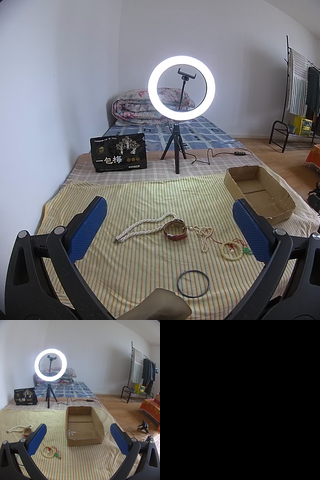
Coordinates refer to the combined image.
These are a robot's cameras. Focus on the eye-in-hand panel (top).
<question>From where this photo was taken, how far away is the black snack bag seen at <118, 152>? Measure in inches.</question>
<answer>About 24.1 inches</answer>
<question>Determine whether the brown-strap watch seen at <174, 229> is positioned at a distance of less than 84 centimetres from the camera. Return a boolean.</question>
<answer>True</answer>
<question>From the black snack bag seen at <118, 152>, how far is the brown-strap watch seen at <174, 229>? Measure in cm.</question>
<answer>About 38.4 centimetres</answer>
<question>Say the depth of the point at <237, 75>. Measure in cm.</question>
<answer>About 156.6 centimetres</answer>
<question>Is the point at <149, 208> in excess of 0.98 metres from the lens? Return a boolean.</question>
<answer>False</answer>
